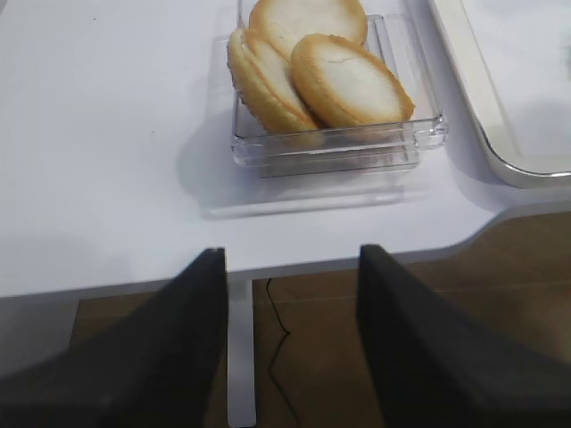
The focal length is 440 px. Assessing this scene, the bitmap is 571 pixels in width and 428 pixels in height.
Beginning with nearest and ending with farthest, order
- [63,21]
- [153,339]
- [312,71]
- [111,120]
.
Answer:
[153,339] → [312,71] → [111,120] → [63,21]

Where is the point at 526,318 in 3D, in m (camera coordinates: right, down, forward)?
(0.565, 0.294, 1.037)

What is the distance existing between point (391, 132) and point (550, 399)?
23.8cm

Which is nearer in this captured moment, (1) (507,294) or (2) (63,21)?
(2) (63,21)

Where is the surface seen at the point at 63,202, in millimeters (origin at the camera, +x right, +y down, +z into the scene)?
(-161, 7, 319)

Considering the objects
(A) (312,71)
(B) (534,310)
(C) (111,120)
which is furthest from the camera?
(B) (534,310)

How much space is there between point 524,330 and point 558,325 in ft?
0.28

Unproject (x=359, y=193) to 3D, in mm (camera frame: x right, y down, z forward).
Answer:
(51, 0, 306)

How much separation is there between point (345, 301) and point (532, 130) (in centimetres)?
82.9

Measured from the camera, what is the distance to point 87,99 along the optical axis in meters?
0.38

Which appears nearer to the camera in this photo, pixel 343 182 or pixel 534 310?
pixel 343 182

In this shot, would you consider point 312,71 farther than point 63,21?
No

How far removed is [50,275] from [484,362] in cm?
28.9

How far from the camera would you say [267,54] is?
0.30 m

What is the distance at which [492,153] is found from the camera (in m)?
0.30

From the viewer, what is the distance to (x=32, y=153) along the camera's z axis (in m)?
0.35

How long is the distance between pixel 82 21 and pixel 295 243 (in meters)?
0.34

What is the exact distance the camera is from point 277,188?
0.31 m

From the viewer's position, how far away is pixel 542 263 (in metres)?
1.12

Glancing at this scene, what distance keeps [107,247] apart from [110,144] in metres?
0.10

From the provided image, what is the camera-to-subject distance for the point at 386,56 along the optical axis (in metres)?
0.39

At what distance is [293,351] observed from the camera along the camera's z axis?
1029 millimetres

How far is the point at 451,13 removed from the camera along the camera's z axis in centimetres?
39.6
